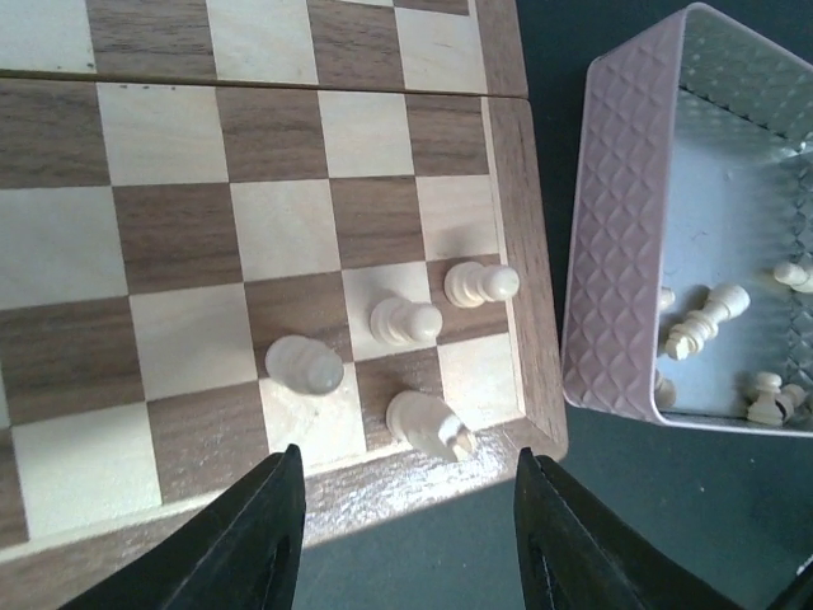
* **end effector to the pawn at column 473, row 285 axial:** 3.1 in.
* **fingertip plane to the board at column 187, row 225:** 2.5 in.
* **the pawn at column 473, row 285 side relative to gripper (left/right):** Right.
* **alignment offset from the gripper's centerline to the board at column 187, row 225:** 2.5 in to the left, then 1.2 in up.
